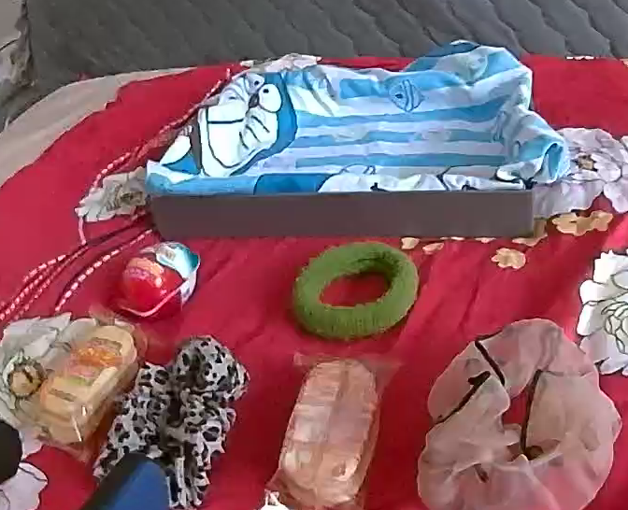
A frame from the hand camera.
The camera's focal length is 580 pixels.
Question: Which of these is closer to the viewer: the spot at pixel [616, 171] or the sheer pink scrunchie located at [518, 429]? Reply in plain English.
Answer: Between the spot at pixel [616, 171] and the sheer pink scrunchie located at [518, 429], the lens is nearest to the sheer pink scrunchie located at [518, 429].

